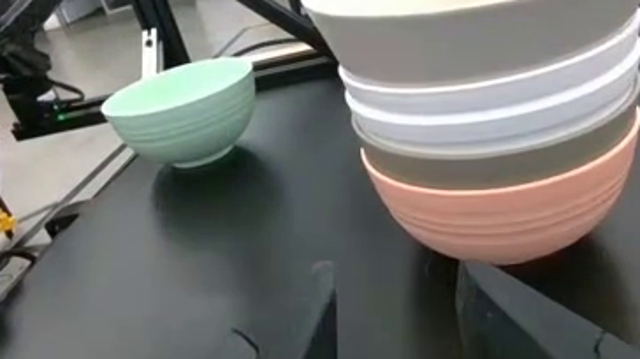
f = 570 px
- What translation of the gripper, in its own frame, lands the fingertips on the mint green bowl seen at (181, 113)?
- Left 14.9 cm, down 5.8 cm, forward 39.1 cm
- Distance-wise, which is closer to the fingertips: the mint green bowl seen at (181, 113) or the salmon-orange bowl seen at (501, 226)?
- The salmon-orange bowl
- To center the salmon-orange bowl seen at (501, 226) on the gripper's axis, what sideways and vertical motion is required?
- Right 6.5 cm, down 5.5 cm
